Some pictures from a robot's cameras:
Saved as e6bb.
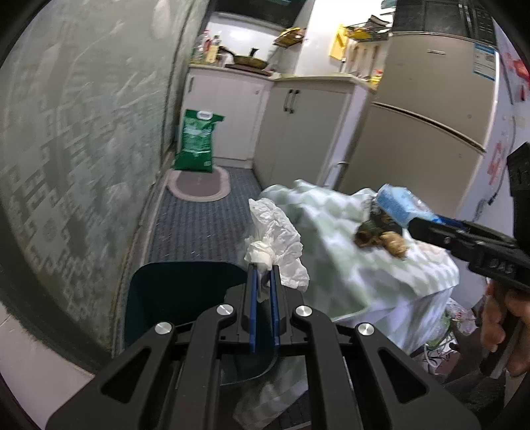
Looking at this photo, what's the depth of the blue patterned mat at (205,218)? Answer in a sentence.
The blue patterned mat at (205,218) has a depth from the camera of 0.922m.
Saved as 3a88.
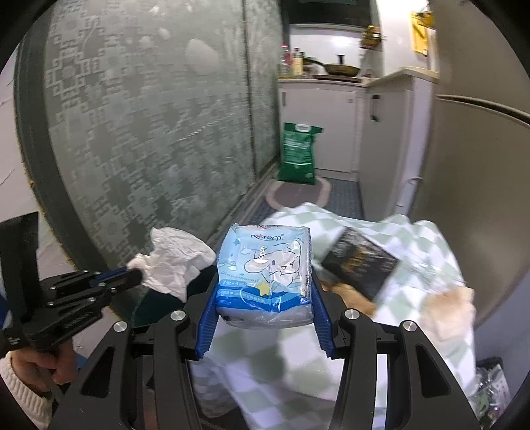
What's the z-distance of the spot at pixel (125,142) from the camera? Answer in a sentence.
The image puts the spot at pixel (125,142) at a depth of 0.344m.
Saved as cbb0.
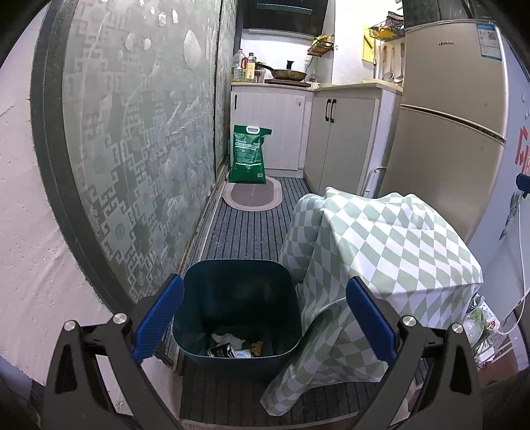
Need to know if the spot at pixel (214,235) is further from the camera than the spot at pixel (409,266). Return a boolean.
true
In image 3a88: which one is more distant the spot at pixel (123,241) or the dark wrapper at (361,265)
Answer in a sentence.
Of the spot at pixel (123,241) and the dark wrapper at (361,265), the more remote from the camera is the spot at pixel (123,241).
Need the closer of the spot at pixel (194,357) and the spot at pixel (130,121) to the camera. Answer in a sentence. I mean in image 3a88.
When the spot at pixel (194,357) and the spot at pixel (130,121) are compared by distance to the camera, the closer is the spot at pixel (194,357).
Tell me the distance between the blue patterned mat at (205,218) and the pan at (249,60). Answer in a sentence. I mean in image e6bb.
The direct distance between the blue patterned mat at (205,218) and the pan at (249,60) works out to 1.280m.
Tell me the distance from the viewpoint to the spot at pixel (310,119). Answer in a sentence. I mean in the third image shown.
The image puts the spot at pixel (310,119) at a depth of 1.339m.
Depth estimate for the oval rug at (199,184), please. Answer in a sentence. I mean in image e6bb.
The z-distance from the camera to the oval rug at (199,184) is 1.169m.
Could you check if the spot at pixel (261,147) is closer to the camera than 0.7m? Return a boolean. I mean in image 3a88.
false
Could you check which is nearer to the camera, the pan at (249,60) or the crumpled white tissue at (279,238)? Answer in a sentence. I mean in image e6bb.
Weighing the pan at (249,60) against the crumpled white tissue at (279,238) for camera distance, the nearer is the crumpled white tissue.
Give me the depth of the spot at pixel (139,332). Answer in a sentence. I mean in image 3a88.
Seen from the camera, the spot at pixel (139,332) lies at a depth of 0.067m.
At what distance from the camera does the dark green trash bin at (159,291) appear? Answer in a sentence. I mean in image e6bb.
By my estimate, the dark green trash bin at (159,291) is 0.340m from the camera.
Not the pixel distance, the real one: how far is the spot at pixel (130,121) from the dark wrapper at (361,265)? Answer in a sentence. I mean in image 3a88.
The spot at pixel (130,121) and the dark wrapper at (361,265) are 0.501m apart.
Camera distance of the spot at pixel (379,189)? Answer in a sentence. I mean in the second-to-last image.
From the lens, the spot at pixel (379,189) is about 0.705m away.
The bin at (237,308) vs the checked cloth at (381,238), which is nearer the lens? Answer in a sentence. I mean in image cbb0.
The nearer to the camera, of the bin at (237,308) and the checked cloth at (381,238), is the checked cloth.
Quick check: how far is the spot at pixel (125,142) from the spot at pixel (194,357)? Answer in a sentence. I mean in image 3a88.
From the spot at pixel (125,142) to the spot at pixel (194,357) it is 0.455m.
